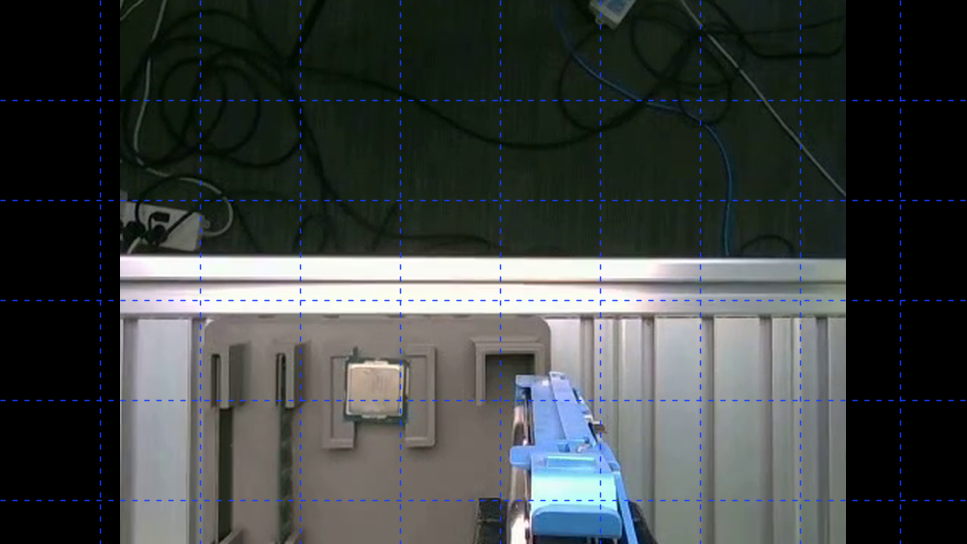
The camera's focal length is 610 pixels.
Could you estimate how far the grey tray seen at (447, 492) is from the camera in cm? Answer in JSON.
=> {"result_cm": 36.6}
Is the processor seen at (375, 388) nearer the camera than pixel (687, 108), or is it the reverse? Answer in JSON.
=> {"result": "processor seen at (375, 388)"}
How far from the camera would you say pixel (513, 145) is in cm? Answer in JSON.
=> {"result_cm": 124.3}
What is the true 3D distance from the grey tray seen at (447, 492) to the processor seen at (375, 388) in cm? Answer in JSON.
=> {"result_cm": 7.8}
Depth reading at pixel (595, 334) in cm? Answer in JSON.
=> {"result_cm": 38.3}
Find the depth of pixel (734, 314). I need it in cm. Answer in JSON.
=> {"result_cm": 38.6}
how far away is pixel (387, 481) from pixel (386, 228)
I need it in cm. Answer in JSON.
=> {"result_cm": 89.7}
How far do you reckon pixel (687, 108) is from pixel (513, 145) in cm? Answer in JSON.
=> {"result_cm": 37.7}
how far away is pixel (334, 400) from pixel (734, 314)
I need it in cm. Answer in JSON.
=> {"result_cm": 25.7}
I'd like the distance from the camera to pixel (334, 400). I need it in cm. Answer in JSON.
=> {"result_cm": 36.1}
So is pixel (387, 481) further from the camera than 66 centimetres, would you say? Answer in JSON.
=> {"result": false}
